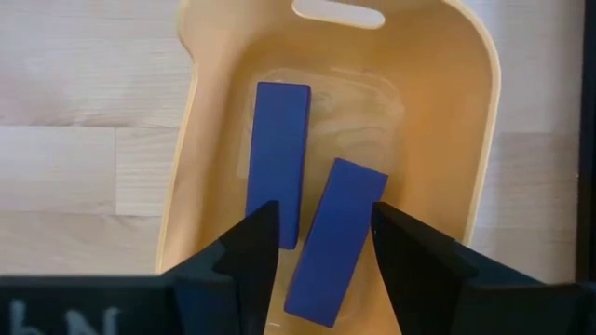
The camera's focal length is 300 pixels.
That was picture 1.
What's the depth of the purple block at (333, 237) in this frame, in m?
Close to 0.135 metres.
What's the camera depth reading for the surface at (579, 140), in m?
Looks like 0.147 metres.
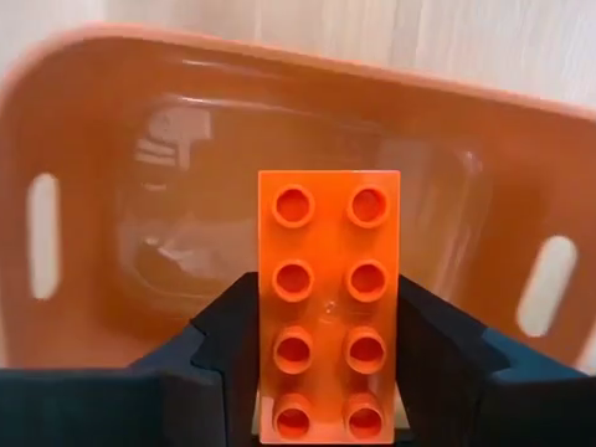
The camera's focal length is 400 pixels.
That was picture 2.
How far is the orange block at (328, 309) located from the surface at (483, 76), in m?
Roughly 0.123 metres.
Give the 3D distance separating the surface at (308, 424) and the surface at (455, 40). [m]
Approximately 0.144 metres.
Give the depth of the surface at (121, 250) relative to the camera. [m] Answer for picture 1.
Close to 0.161 metres.
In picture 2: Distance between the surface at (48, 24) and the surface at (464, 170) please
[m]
~0.157 metres
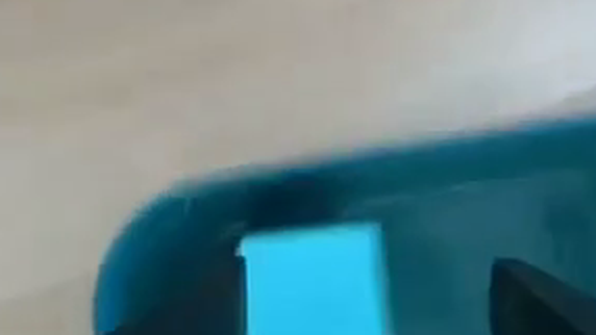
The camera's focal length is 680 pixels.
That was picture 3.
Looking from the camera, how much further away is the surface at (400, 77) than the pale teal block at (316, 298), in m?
by 0.079 metres
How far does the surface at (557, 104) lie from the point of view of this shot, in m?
I'd say 0.242 metres.
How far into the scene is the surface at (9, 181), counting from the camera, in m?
0.218 metres or so.
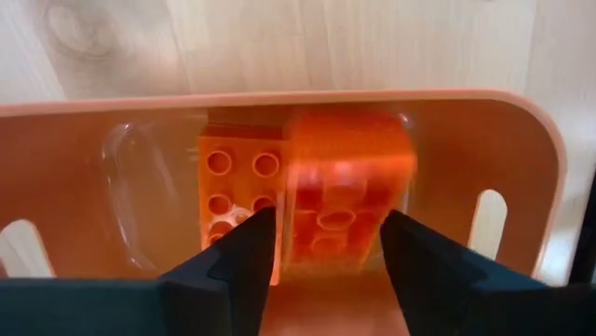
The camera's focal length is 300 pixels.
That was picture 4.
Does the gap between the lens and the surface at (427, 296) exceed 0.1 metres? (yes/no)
No.
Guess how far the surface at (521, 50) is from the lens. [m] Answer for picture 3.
0.244 metres or so.
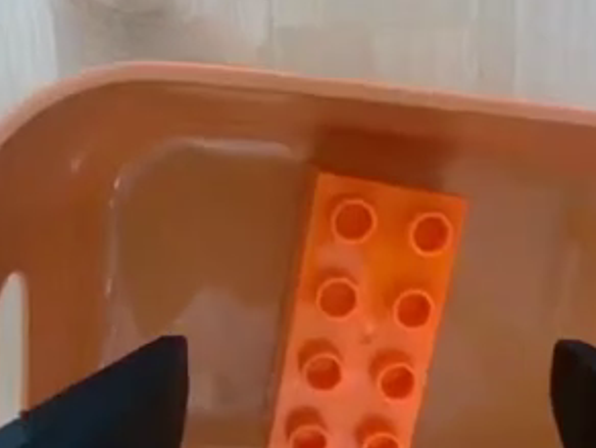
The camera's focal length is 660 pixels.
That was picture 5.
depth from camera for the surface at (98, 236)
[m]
Roughly 0.145 metres from the viewpoint.
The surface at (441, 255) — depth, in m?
Depth: 0.131 metres.
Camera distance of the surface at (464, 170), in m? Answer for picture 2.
It's about 0.165 metres away.
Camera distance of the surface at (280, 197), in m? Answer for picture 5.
Estimated at 0.154 metres.
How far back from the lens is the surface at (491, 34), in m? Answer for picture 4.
About 0.137 metres.
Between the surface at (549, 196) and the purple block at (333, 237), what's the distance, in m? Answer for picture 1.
I'd say 0.112 metres.
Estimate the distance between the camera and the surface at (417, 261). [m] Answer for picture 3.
0.222 metres or so.
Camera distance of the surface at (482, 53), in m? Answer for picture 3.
The depth is 0.244 metres.
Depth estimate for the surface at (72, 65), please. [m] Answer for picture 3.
Its depth is about 0.227 metres.
